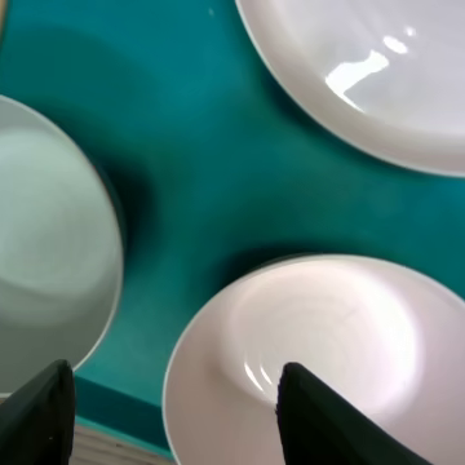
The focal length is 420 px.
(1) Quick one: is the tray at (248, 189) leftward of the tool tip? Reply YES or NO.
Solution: NO
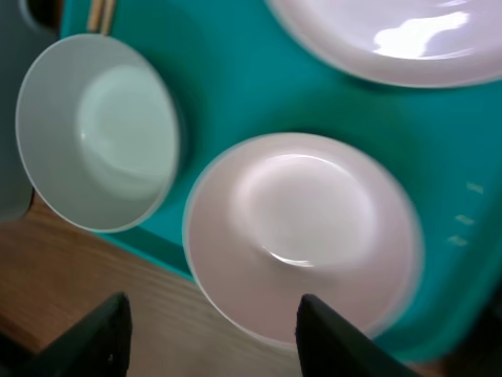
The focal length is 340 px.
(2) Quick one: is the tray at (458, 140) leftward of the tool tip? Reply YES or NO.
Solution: NO
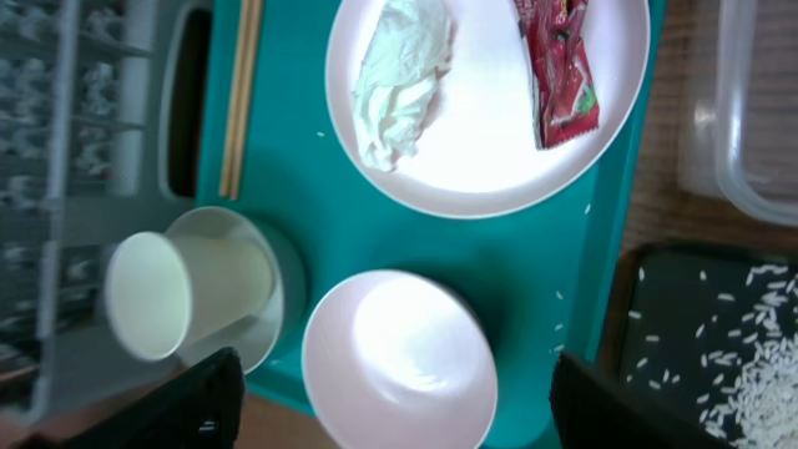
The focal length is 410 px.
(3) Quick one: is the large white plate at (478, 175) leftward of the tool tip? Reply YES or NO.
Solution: NO
